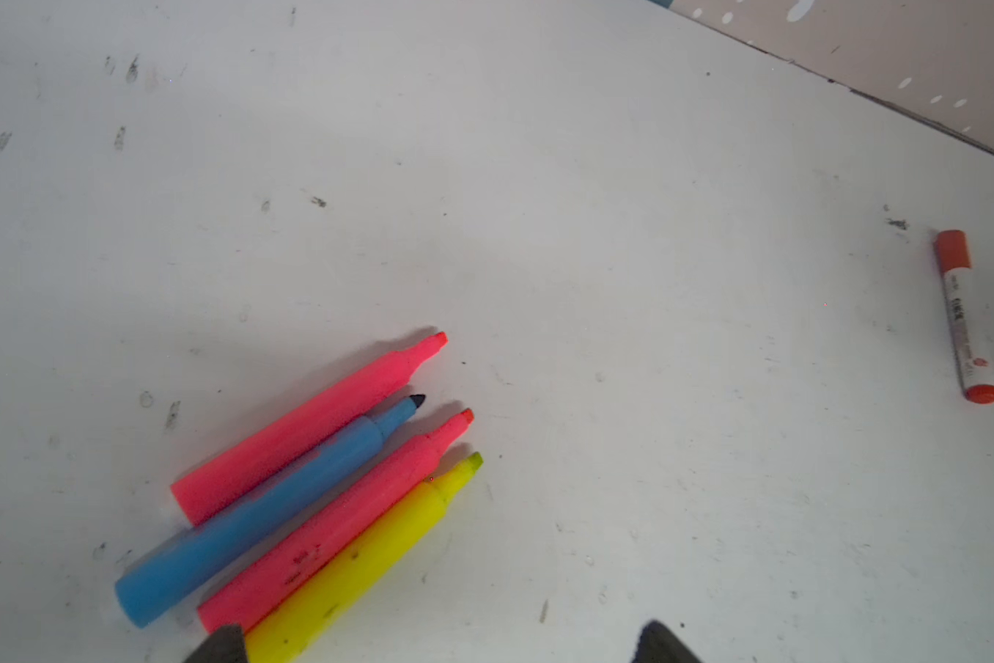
- If a crop mistakenly cut the marker @ (163, 579) out of the photo, which half was kept, right or left?
[1] right
[2] left
- [1]
- Name the side of the marker @ (163, 579) where the yellow pen @ (354, 570) isn't, right or left.
[1] right
[2] left
- [2]
